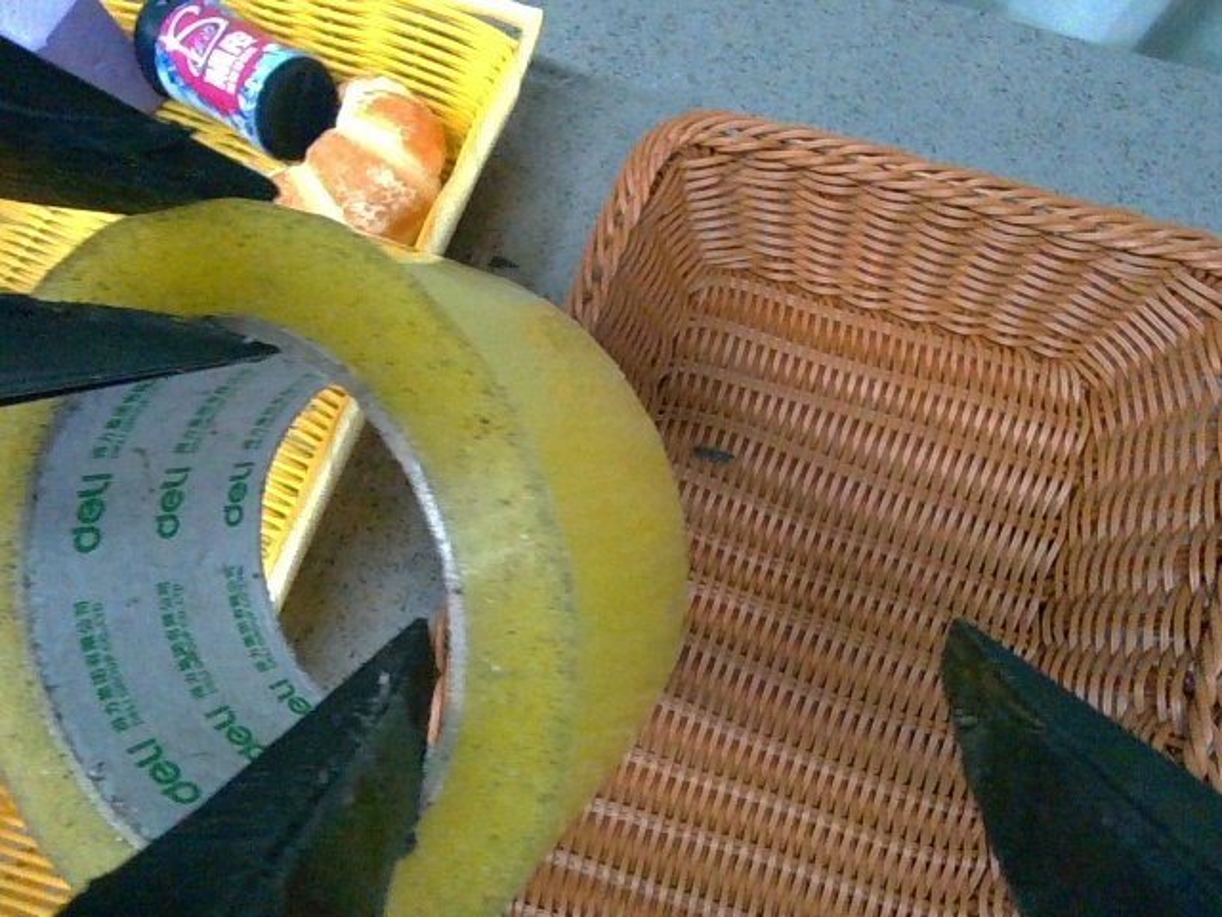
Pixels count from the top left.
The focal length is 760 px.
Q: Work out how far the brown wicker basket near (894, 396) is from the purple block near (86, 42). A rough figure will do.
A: The distance of the brown wicker basket near (894, 396) from the purple block near (86, 42) is about 38 centimeters.
